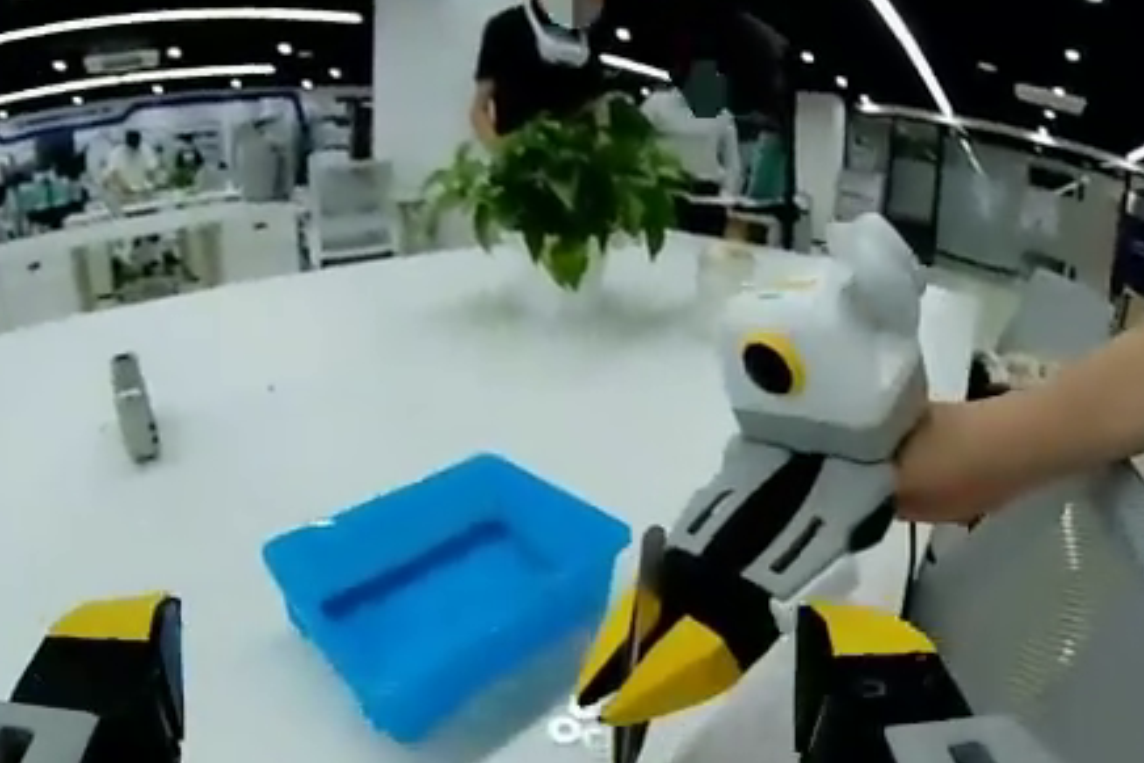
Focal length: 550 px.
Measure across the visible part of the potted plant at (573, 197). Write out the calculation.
Actual span ≈ 31.7 cm
Edge pixels: (476, 235), (675, 159)
Apparent span = √((675 - 476)² + (235 - 159)²) = 213 px
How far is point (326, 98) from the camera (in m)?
4.76
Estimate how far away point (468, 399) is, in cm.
56.3
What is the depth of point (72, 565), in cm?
27.8
